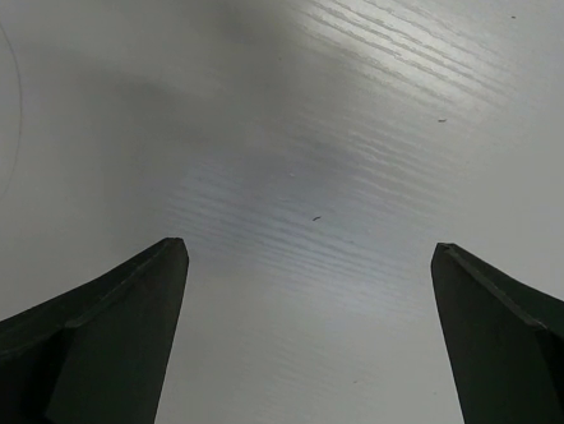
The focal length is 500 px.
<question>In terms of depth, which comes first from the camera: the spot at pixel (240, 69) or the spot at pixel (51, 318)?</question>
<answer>spot at pixel (51, 318)</answer>
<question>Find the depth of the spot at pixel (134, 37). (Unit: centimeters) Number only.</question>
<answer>18.9</answer>
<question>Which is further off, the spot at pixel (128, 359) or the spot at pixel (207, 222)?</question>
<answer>spot at pixel (207, 222)</answer>
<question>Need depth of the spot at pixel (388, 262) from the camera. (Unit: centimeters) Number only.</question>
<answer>22.8</answer>
